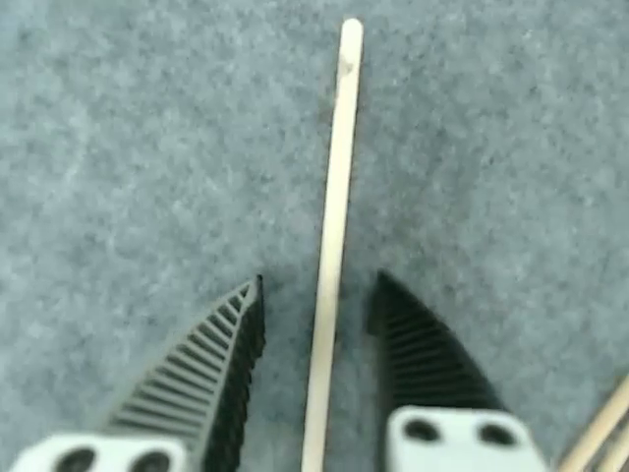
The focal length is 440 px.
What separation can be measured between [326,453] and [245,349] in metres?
0.048

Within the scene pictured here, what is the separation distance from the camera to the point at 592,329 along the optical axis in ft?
0.508

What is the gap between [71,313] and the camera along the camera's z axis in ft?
0.352

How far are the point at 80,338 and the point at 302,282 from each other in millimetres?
57

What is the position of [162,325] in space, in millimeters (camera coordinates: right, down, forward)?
(-39, 23, 114)

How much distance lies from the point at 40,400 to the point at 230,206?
6.5 centimetres

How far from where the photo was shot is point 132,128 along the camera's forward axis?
0.356 feet

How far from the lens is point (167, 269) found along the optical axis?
11.3 cm

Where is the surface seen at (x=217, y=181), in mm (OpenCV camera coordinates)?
(-25, -15, 115)

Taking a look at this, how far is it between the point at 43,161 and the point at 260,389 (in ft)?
0.259

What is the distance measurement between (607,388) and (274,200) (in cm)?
13.8

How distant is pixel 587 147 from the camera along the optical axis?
0.147 metres

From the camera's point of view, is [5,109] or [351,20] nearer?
[5,109]

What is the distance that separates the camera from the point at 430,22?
0.128 meters

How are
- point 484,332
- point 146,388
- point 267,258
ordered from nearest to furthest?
1. point 146,388
2. point 267,258
3. point 484,332

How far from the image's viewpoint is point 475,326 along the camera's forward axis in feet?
0.462

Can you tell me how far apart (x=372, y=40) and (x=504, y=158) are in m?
0.055

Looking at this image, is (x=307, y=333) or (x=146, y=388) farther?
(x=307, y=333)

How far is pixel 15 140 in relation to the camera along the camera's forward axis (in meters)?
0.102

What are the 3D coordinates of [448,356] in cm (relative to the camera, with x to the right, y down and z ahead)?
(2.8, 2.5, 9.4)

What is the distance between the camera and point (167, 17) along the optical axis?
10.9 centimetres

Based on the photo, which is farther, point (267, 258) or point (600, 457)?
point (600, 457)

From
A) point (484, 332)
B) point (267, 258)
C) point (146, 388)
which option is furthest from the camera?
point (484, 332)
